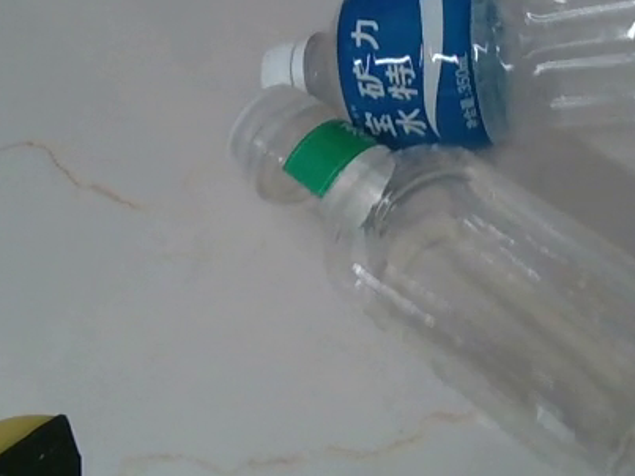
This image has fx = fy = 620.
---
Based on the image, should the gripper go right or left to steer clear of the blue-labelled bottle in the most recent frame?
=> left
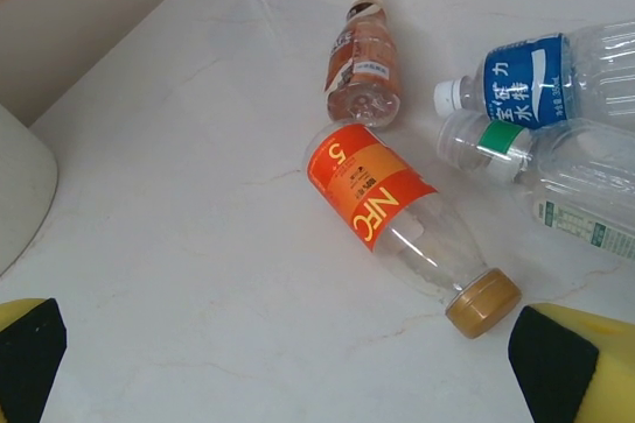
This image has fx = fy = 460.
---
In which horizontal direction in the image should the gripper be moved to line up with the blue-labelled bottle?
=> right
